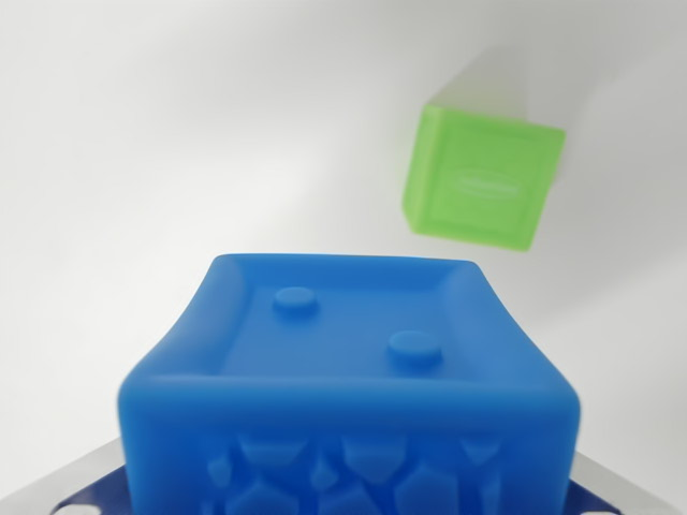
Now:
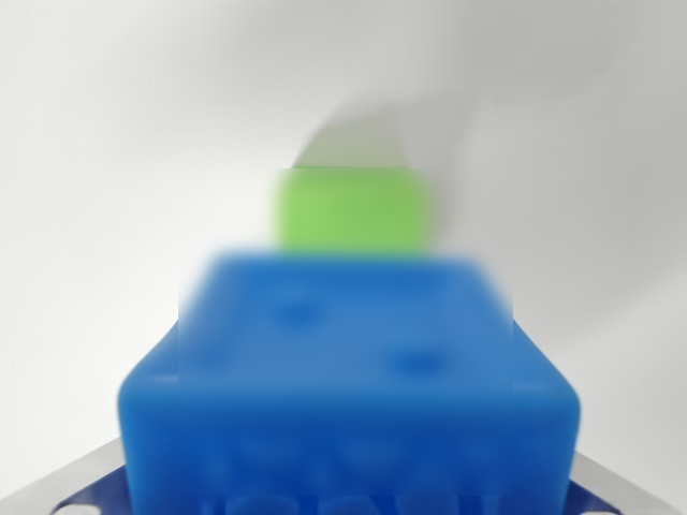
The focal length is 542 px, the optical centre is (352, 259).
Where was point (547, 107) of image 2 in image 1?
[654, 87]
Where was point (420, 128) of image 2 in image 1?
[543, 86]
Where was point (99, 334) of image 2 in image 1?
[219, 229]
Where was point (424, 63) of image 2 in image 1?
[558, 30]
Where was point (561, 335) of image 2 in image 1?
[625, 292]
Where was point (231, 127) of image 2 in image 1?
[379, 58]
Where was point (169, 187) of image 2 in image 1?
[312, 104]
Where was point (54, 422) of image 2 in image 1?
[159, 305]
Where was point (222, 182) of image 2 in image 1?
[360, 108]
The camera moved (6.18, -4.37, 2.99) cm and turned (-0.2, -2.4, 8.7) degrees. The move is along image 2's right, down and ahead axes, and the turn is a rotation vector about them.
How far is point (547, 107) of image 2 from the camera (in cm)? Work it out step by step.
Same point in image 1: (654, 87)
Lens distortion: small
With the camera's turn undone = (654, 87) rotated by (0.2, 2.4, -8.7) degrees = (654, 34)
Parallax in x = 654 - 547 = 107 px
Pixels from centre = 654 - 352 = 302 px
Depth = (focal length * move right - pixels from centre * move ahead) / parallax = (542 * 6.18 - 302 * 2.99) / 107 = (3349.56 - 902.98) / 107 = 2446.58 / 107 = 22.9 cm
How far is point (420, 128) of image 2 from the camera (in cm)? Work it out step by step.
Same point in image 1: (543, 86)
Lens distortion: small
With the camera's turn undone = (543, 86) rotated by (0.2, 2.4, -8.7) degrees = (540, 52)
Parallax in x = 540 - 420 = 120 px
Pixels from centre = 540 - 352 = 188 px
Depth = (focal length * move right - pixels from centre * move ahead) / parallax = (542 * 6.18 - 188 * 2.99) / 120 = (3349.56 - 562.12) / 120 = 2787.44 / 120 = 23.2 cm
